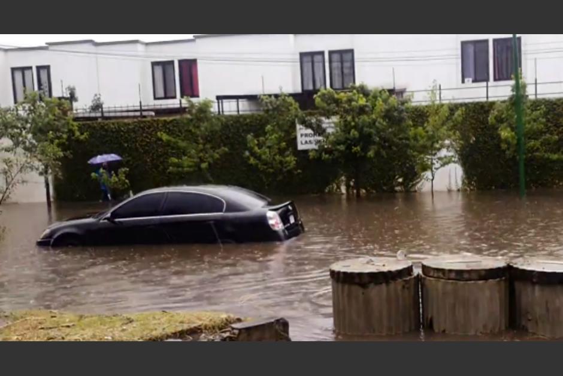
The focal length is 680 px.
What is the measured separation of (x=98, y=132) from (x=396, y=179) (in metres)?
10.5

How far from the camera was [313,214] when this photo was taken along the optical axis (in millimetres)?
17688

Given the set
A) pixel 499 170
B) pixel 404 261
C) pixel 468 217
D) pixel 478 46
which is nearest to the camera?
pixel 404 261

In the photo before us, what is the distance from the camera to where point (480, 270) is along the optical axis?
6.41 m

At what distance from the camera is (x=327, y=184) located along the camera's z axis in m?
22.5

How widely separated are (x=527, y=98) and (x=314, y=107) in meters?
8.93

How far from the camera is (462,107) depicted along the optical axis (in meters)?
21.4

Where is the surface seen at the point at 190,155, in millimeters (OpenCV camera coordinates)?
(-2987, -1077, 22375)

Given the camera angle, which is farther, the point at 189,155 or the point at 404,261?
the point at 189,155

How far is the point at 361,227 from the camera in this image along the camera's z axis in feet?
48.5

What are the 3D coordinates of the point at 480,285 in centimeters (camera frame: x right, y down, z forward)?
(186, 90, 638)

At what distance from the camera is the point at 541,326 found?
6387mm

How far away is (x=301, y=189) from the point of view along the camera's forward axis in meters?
22.7

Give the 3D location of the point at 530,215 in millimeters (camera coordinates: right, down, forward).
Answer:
(5572, 615, 15281)

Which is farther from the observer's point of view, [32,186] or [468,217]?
[32,186]

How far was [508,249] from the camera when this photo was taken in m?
11.3

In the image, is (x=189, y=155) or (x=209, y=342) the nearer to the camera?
(x=209, y=342)

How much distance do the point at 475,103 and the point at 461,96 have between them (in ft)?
20.5

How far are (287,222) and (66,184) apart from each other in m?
13.9

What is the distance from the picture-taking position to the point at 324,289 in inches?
360

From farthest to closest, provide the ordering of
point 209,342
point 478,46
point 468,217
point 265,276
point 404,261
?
point 478,46 → point 468,217 → point 265,276 → point 404,261 → point 209,342

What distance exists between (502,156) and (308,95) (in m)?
9.61

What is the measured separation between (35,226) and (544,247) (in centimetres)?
1287
